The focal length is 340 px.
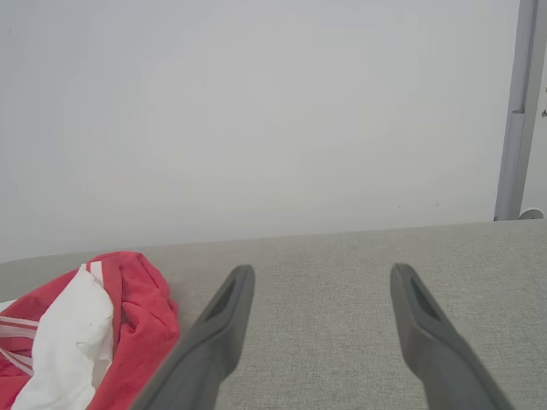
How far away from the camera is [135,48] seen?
22.15 inches

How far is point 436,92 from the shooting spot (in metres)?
0.498

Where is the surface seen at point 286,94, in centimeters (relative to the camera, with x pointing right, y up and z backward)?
(2.2, 17.7, -54.7)

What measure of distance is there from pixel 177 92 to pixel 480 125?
1.628 feet

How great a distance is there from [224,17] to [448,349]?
557mm

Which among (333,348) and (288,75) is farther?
(288,75)

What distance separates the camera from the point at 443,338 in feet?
0.230

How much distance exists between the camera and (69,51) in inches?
23.00

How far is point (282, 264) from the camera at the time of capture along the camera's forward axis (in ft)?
1.320

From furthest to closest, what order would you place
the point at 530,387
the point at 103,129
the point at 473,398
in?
the point at 103,129 → the point at 530,387 → the point at 473,398

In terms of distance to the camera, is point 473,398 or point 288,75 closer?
point 473,398

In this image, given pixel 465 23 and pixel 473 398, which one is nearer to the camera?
pixel 473 398

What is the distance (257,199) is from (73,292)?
0.379 meters

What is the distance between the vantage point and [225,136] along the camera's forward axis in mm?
598

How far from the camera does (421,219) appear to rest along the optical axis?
59.0cm

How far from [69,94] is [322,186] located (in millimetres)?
465

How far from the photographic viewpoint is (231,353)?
0.087 metres

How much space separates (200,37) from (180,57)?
0.046 meters

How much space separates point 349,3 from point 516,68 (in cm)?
28.7

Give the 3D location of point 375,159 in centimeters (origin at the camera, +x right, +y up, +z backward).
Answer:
(17.4, 7.8, -56.2)

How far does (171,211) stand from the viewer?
0.687 m

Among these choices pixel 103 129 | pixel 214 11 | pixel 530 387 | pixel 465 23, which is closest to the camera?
pixel 530 387

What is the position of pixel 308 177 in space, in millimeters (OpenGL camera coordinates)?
(63, 50, -599)
